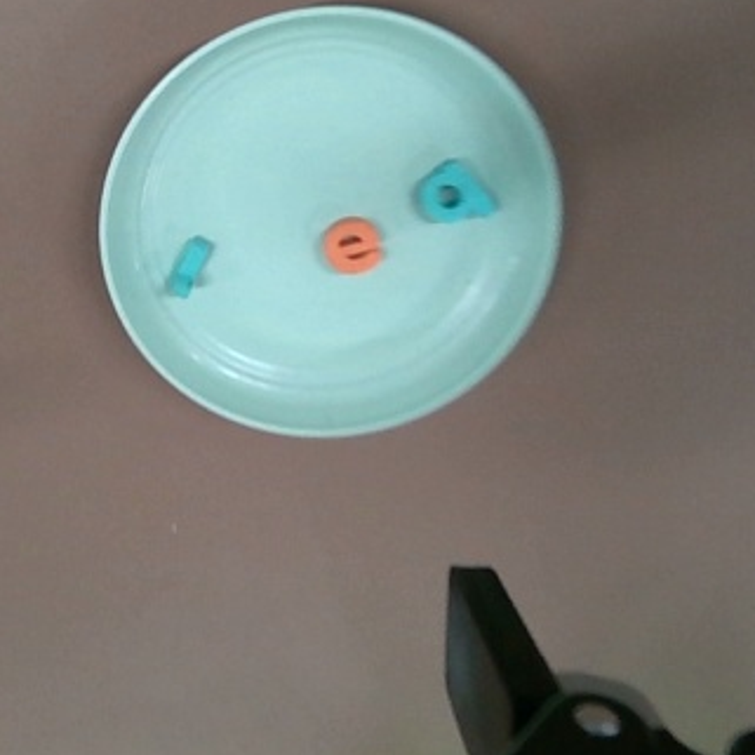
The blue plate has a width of 199mm.
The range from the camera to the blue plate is 394mm.
